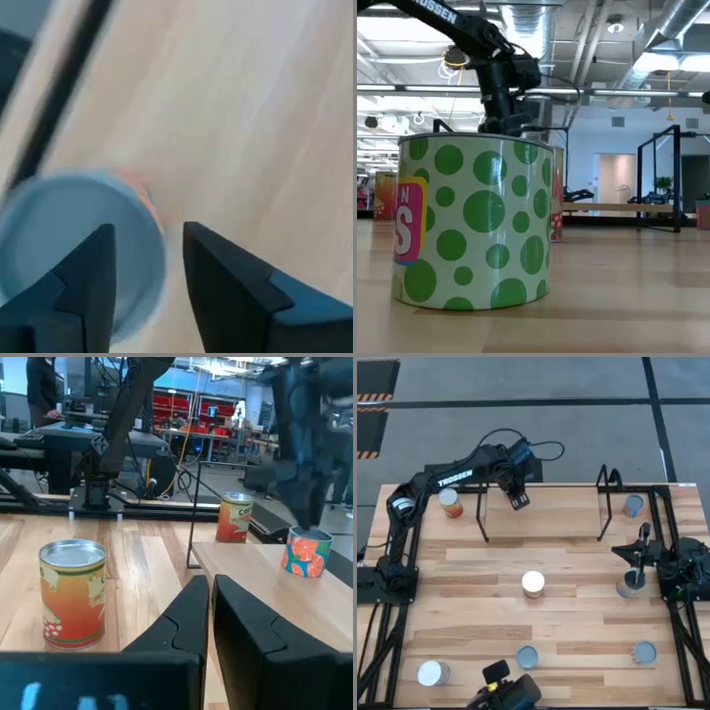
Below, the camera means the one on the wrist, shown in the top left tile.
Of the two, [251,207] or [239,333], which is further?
[251,207]

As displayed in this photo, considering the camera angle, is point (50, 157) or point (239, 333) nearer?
point (239, 333)

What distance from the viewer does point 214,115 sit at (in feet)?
0.557

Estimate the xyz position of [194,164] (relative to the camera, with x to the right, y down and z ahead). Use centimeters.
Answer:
(0.7, -0.5, 17.1)

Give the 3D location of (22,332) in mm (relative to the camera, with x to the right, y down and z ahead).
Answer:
(-14, 15, 33)

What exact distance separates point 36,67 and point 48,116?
27 mm

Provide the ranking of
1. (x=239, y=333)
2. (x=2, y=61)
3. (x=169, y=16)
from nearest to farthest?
(x=239, y=333), (x=169, y=16), (x=2, y=61)

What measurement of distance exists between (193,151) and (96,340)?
0.371 feet

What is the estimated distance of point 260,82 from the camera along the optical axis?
0.170 metres

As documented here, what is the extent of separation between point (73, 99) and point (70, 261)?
0.108 metres

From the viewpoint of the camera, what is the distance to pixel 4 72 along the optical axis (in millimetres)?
778

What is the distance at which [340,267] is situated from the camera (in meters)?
0.175

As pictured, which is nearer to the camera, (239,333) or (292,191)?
(239,333)

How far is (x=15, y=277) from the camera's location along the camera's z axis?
0.409ft

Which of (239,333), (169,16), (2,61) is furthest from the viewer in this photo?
(2,61)

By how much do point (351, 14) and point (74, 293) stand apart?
0.165 m

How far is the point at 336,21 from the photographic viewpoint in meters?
0.169

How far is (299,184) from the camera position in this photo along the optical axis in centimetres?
17.3

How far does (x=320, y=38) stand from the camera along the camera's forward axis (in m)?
0.170

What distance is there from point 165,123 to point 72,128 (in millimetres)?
43

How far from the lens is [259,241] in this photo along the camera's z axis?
173 mm

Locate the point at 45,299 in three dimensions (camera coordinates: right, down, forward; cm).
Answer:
(-2.2, 2.1, 6.0)
